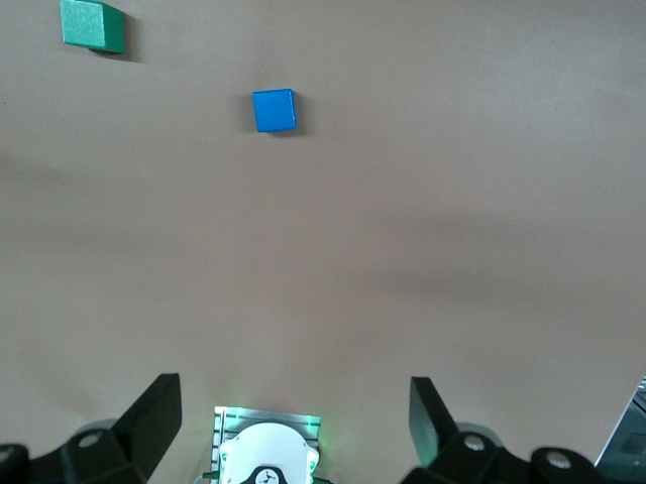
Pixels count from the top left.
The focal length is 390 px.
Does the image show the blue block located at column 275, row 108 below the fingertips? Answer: No
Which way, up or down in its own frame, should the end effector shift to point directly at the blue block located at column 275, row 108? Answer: Up
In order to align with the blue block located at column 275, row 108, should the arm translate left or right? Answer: Left
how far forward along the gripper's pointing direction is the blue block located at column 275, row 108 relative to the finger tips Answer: 0.355 m
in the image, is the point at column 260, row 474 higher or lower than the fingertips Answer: Lower
